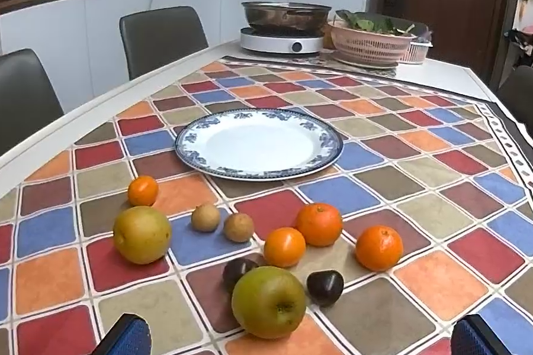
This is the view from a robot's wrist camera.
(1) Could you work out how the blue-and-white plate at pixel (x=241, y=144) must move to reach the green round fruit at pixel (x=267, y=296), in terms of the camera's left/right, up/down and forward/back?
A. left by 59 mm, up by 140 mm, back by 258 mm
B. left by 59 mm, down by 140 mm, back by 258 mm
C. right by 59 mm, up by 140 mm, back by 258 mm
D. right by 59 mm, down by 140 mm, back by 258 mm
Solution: D.
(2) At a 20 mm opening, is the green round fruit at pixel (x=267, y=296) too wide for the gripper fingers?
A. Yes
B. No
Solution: A.
